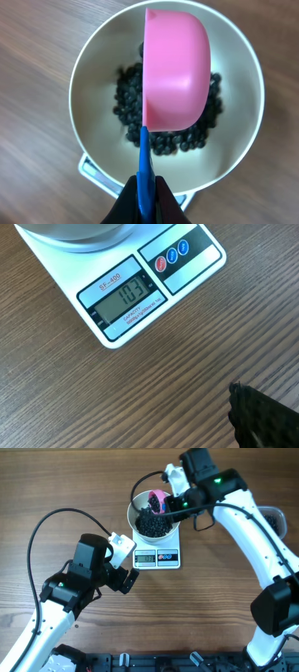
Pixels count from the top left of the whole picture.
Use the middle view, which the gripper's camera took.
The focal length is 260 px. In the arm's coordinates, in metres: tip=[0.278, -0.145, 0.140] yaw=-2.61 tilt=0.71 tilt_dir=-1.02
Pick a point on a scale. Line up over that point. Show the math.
Scale: pixel (178, 268)
Going straight down, the gripper lands at: (116, 382)
Gap right in the picture ≈ 0.060 m
Gap up in the picture ≈ 0.106 m
Picture right, in the arm's axes = (cos(yaw), sin(yaw)) = (cos(-2.61), sin(-2.61)) = (-0.862, -0.507)
Picture up, in the arm's axes = (-sin(yaw), cos(yaw)) = (0.507, -0.862)
Move = gap right · picture right + gap up · picture up = 0.060 · (-0.862, -0.507) + 0.106 · (0.507, -0.862) = (0.002, -0.122) m
New position = tip + move = (0.278, -0.145) + (0.002, -0.122) = (0.280, -0.267) m
Distance to move = √(0.002² + (-0.122)²) = 0.122 m
Lined up already (within 0.02 m)? 0.122 ≥ 0.02, so no
